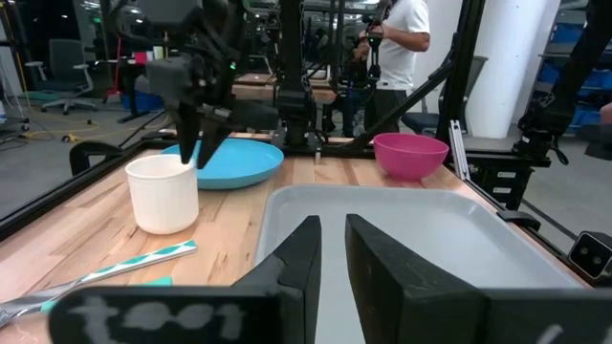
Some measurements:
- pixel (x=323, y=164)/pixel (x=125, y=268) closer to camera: pixel (x=125, y=268)
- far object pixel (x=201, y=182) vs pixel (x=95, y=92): pixel (x=95, y=92)
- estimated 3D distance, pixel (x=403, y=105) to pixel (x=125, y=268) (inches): 25.5
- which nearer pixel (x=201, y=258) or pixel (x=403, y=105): pixel (x=201, y=258)
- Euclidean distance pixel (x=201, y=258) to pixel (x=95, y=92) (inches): 207.8
